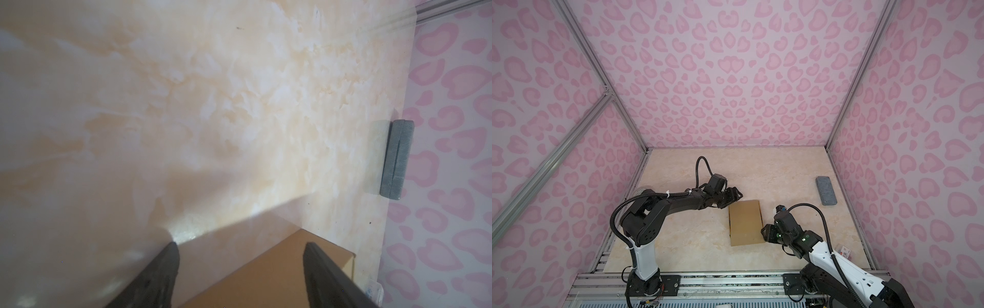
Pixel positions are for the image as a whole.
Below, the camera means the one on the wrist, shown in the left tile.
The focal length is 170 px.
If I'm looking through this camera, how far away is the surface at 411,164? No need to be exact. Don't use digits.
Nineteen inches.

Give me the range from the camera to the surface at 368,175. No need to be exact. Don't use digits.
Thirteen inches.

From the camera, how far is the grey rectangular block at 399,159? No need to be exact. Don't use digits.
Fourteen inches.

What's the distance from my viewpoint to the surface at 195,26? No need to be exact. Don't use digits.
Four inches.

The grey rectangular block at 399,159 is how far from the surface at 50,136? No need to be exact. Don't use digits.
Twenty inches.

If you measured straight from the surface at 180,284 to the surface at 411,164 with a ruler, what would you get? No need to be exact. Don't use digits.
Twenty-five inches.

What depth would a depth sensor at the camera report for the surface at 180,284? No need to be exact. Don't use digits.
Four inches.

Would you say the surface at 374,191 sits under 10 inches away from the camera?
No.

